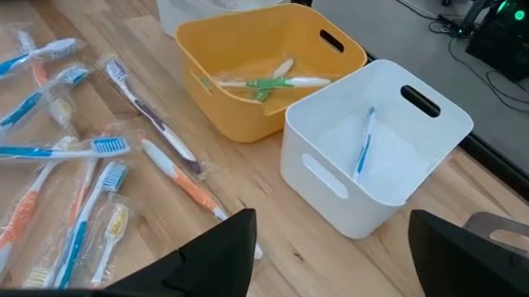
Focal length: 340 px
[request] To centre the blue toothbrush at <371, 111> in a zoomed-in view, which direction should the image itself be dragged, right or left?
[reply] Left.
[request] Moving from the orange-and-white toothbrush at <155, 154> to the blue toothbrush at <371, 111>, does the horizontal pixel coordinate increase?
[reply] Yes.
